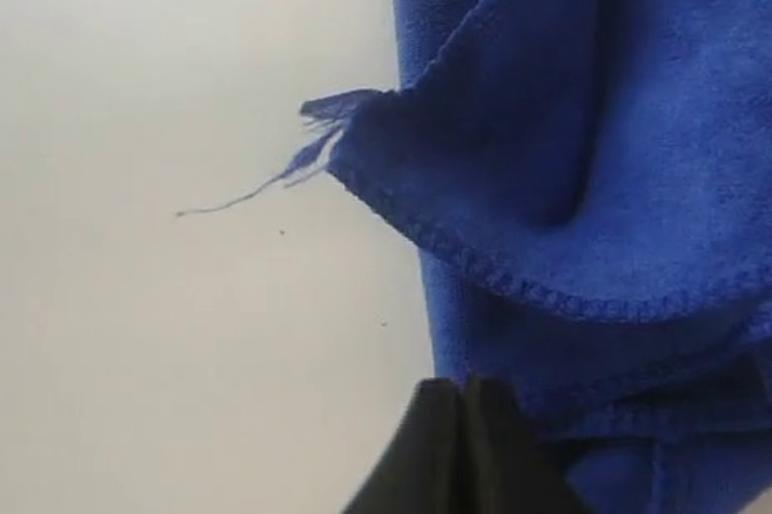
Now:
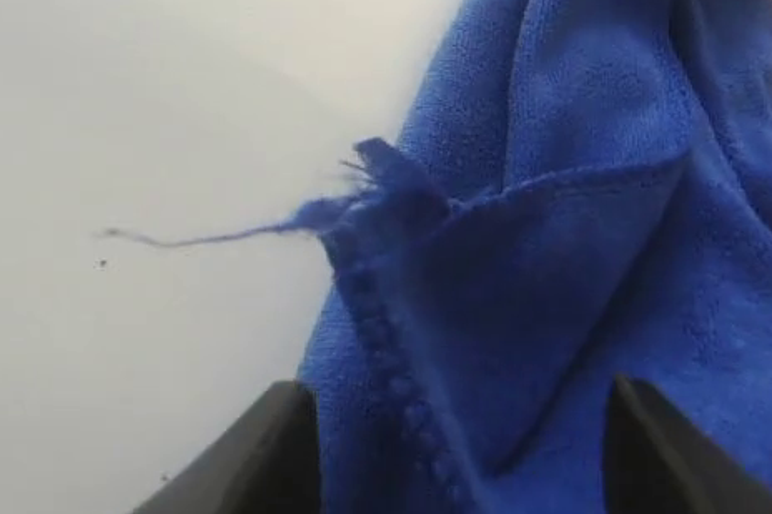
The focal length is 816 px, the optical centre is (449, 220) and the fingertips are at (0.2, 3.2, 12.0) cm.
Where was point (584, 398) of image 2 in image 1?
[612, 132]
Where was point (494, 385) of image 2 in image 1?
[524, 172]
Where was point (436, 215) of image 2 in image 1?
[396, 106]
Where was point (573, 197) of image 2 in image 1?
[493, 19]
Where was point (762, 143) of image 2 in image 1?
out of view
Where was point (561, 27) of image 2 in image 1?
out of view
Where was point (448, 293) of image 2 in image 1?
[443, 142]
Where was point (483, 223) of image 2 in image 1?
[437, 85]
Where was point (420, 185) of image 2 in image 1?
[372, 98]
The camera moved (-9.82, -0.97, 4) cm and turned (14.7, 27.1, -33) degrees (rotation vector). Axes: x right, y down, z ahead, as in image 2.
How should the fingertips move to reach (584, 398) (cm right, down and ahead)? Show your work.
Same point in image 1: (612, 132)
Lens distortion: small
With the camera's turn undone = (612, 132) rotated by (-14.7, -27.1, 33) degrees = (198, 328)
Disparity in x = 198 - 584 = -386 px
Pixels from centre = 198 - 449 = -251 px
Depth = (focal length * move right - pixels from centre * move ahead) / disparity = (816 * (-9.82) - (-251) * 4) / (-386) = (-8013.12 - (-1004)) / (-386) = -7009.12 / (-386) = 18.2 cm
Right of the camera = (x - centre x) * depth / focal length = (584 - 449) * 18.2 / 816 = 3.0 cm
Down from the camera = (y - centre y) * depth / focal length = (398 - 220) * 18.2 / 816 = 4.0 cm
From the fingertips = (right, down, depth) - fingertips = (3.0, 4.0, 18.2) - (0.2, 3.2, 12.0) = (2.8, 0.8, 6.2) cm
If I closed now, would that point be between the fingertips? no
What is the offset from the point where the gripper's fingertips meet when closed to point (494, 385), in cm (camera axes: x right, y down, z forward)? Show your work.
Same point in image 1: (524, 172)
Lens distortion: small
With the camera's turn undone = (524, 172) rotated by (-14.7, -27.1, 33) degrees = (92, 315)
Disparity in x = 92 - 494 = -402 px
Pixels from centre = 92 - 449 = -357 px
Depth = (focal length * move right - pixels from centre * move ahead) / disparity = (816 * (-9.82) - (-357) * 4) / (-402) = (-8013.12 - (-1428)) / (-402) = -6585.12 / (-402) = 16.4 cm
Right of the camera = (x - centre x) * depth / focal length = (494 - 449) * 16.4 / 816 = 0.9 cm
Down from the camera = (y - centre y) * depth / focal length = (385 - 220) * 16.4 / 816 = 3.3 cm
From the fingertips = (right, down, depth) - fingertips = (0.9, 3.3, 16.4) - (0.2, 3.2, 12.0) = (0.7, 0.1, 4.4) cm
If I closed now, would that point be between the fingertips? no
